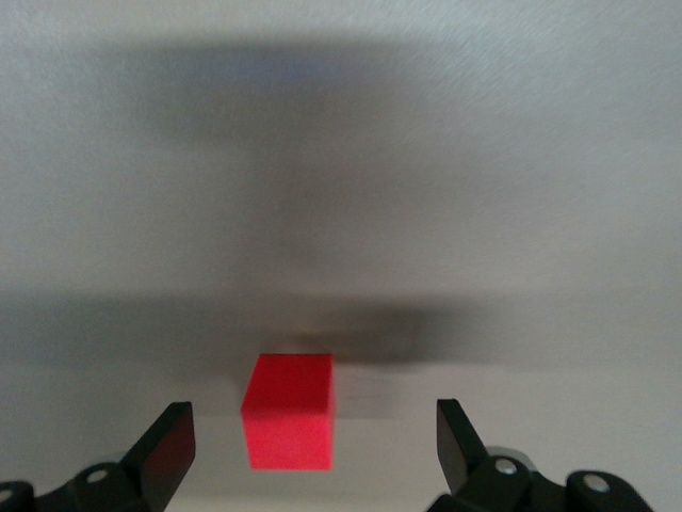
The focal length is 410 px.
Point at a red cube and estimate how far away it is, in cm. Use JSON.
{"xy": [290, 428], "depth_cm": 16.4}
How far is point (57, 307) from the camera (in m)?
0.186
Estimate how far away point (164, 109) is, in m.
0.148
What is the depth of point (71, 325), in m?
0.190
